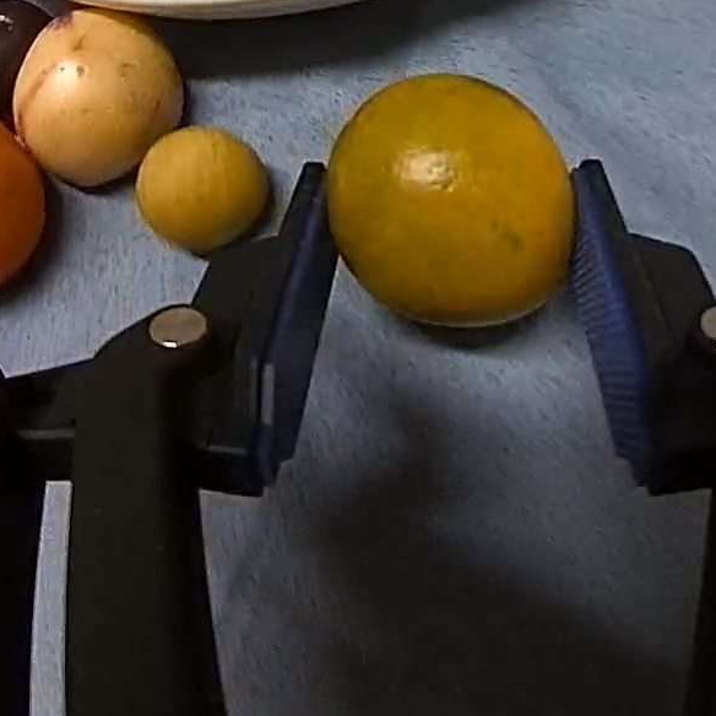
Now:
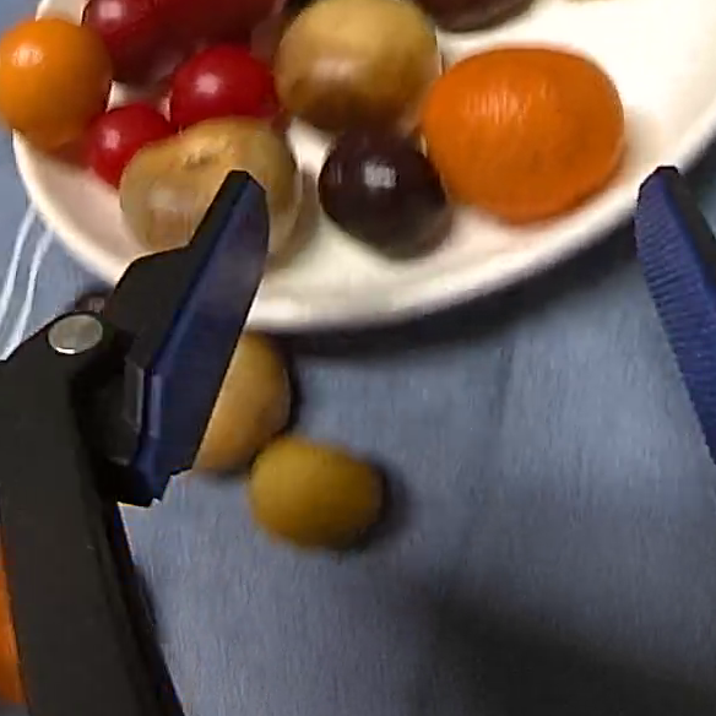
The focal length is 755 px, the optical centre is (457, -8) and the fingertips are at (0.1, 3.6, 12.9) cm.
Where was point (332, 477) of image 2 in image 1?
[220, 158]
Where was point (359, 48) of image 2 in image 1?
out of view
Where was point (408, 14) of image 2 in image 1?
out of view
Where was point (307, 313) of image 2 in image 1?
[206, 1]
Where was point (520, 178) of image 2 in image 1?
out of view
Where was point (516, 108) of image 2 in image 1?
out of view
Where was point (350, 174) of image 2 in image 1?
out of view
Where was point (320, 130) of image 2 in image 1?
out of view
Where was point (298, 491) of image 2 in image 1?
[186, 171]
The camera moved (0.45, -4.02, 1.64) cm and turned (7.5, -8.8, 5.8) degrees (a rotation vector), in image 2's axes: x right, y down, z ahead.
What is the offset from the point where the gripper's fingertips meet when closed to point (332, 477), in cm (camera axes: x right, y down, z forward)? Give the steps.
In image 1: (220, 158)
Lens distortion: too large to triangulate
Depth ≈ 12.4 cm
Right of the camera ≈ -2.5 cm
Down from the camera ≈ 9.5 cm
From the fingertips = (right, down, depth) - fingertips = (-2.5, 9.5, 12.4) - (0.1, 3.6, 12.9) = (-2.6, 5.9, -0.5) cm
Would the fingertips close on that exact spot? no
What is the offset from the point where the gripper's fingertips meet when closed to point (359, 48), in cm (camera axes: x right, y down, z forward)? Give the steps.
In image 1: out of view, so can't triangulate
Depth ≈ 19.0 cm
Right of the camera = (x - centre x) × depth / focal length = (359 - 457) × 19.0 / 755 = -2.5 cm
Down from the camera = (y - centre y) × depth / focal length = (48 - (-8)) × 19.0 / 755 = 1.4 cm
From the fingertips = (right, down, depth) - fingertips = (-2.5, 1.4, 19.0) - (0.1, 3.6, 12.9) = (-2.6, -2.2, 6.1) cm
Would the fingertips close on that exact spot? no
